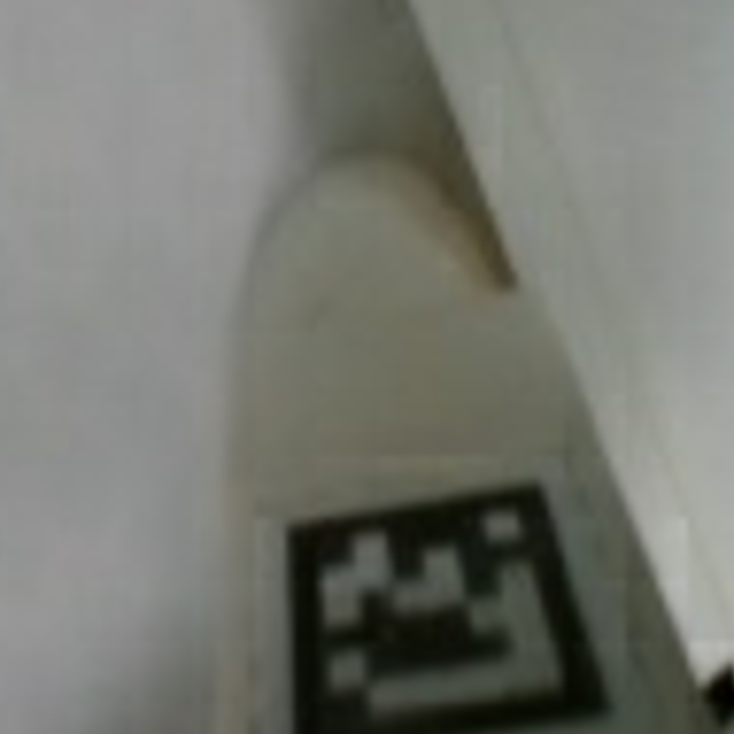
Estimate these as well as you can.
Of the spot at pixel (297,367) and the spot at pixel (212,212), the lower depth value goes to the spot at pixel (297,367).
The spot at pixel (536,328) lies at roughly 11.8cm from the camera.
From where the picture was taken, the spot at pixel (367,11) is about 14.1cm away.
The spot at pixel (390,451) has a depth from the camera of 10.6cm.
The scene depth at the spot at pixel (691,197) is 12.0cm.
Looking through the camera, the spot at pixel (436,621) is about 9.0cm away.
